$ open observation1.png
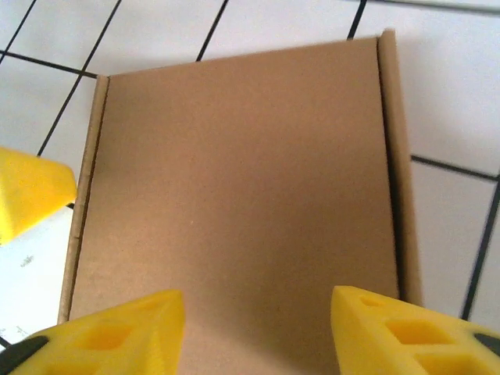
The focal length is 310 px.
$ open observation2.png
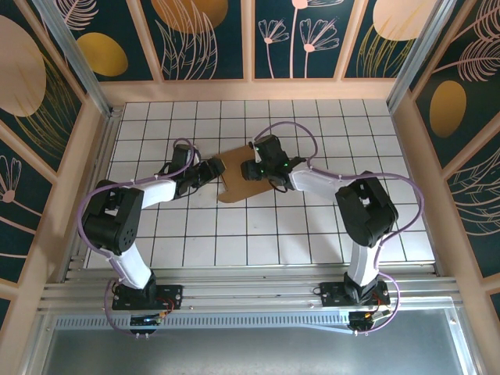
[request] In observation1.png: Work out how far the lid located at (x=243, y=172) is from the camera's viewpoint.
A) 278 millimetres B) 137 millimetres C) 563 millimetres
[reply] B
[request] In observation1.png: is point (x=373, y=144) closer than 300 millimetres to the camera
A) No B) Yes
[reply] B
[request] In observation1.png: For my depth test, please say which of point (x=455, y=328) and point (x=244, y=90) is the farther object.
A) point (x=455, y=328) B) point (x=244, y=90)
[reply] B
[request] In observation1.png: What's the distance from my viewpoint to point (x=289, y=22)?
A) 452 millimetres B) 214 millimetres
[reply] B
